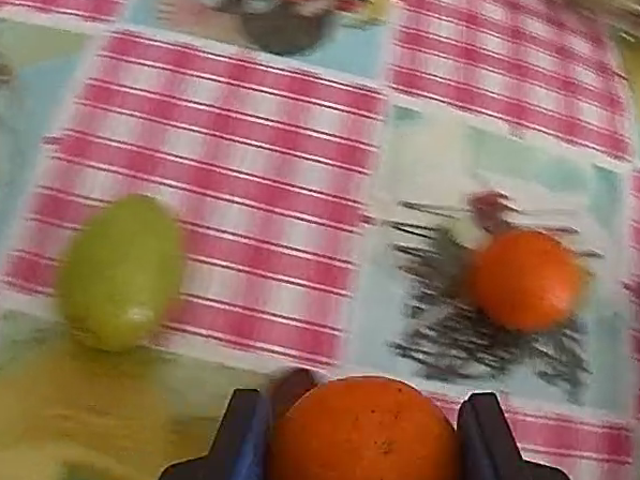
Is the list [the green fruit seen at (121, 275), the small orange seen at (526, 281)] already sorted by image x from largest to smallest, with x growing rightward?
no

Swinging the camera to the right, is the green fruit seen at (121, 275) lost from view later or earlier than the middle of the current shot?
earlier

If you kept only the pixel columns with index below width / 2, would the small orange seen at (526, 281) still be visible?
no

